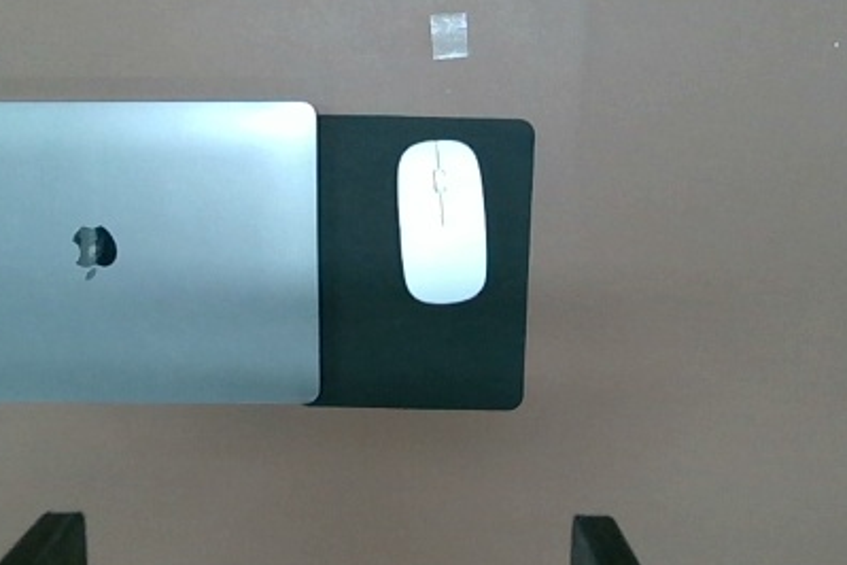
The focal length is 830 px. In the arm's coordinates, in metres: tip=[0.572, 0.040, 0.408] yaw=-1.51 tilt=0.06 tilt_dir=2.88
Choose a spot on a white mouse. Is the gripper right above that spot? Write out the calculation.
White mouse: at (444, 251)
Where the gripper would land: (379, 227)
Offset right in the image ≈ 0.045 m
Offset up in the image ≈ -0.018 m
Image right, in the arm's axes = (cos(yaw), sin(yaw)) = (cos(-1.51), sin(-1.51)) = (0.061, -0.998)
Image up, in the arm's axes = (-sin(yaw), cos(yaw)) = (0.998, 0.061)
Move = offset right × image right + offset up × image up = 0.045 × (0.061, -0.998) + (-0.018) × (0.998, 0.061) = (-0.015, -0.046) m
New position = tip + move = (0.572, 0.040) + (-0.015, -0.046) = (0.557, -0.006) m
Length of the move = √((-0.015)² + (-0.046)²) = 0.048 m
Lined up (within 0.02 m)? 0.048 ≥ 0.02, so no
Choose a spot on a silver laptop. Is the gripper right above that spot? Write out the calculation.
Silver laptop: at (90, 251)
Where the gripper would land: (379, 227)
Offset right in the image ≈ -0.199 m
Offset up in the image ≈ -0.011 m
Image right, in the arm's axes = (cos(yaw), sin(yaw)) = (cos(-1.51), sin(-1.51)) = (0.061, -0.998)
Image up, in the arm's axes = (-sin(yaw), cos(yaw)) = (0.998, 0.061)
Move = offset right × image right + offset up × image up = -0.199 × (0.061, -0.998) + (-0.011) × (0.998, 0.061) = (-0.023, 0.198) m
New position = tip + move = (0.572, 0.040) + (-0.023, 0.198) = (0.549, 0.238) m
Length of the move = √((-0.023)² + 0.198²) = 0.199 m
Lined up (within 0.02 m)? 0.199 ≥ 0.02, so no
